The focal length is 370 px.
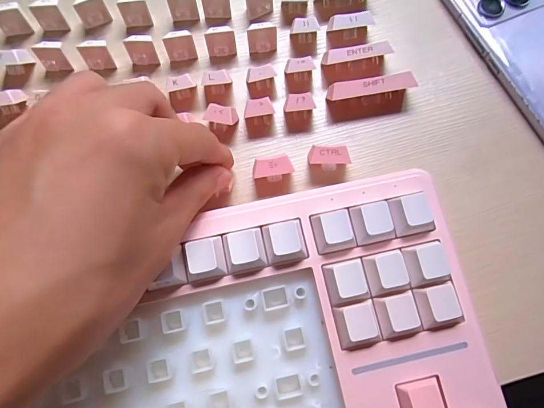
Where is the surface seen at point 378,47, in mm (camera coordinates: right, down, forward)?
(64, -93, 221)

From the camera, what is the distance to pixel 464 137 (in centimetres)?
21.8

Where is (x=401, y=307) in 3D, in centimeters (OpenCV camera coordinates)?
(5.6, 4.5, 16.1)

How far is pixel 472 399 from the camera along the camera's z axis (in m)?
0.160

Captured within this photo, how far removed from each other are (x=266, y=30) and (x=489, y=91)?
140 mm

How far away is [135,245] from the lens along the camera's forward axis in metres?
0.123

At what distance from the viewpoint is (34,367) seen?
0.344 feet

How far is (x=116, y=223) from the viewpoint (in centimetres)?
11.7

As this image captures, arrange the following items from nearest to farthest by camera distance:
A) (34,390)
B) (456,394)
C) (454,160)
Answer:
(34,390), (456,394), (454,160)

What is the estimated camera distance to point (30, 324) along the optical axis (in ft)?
0.333

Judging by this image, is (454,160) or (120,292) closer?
(120,292)

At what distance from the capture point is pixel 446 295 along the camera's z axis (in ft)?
0.534

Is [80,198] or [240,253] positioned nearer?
[80,198]

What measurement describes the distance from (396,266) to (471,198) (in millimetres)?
80

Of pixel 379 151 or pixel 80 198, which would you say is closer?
pixel 80 198

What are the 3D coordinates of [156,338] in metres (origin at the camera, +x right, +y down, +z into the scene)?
(-0.053, 0.061, 0.169)

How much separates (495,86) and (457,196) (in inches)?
2.98

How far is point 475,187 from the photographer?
21.1 cm

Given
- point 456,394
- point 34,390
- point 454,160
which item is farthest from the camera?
point 454,160

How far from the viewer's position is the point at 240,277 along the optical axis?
17.0 centimetres

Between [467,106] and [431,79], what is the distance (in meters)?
0.028

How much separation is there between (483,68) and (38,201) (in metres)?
0.247

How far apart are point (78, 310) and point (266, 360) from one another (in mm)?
91
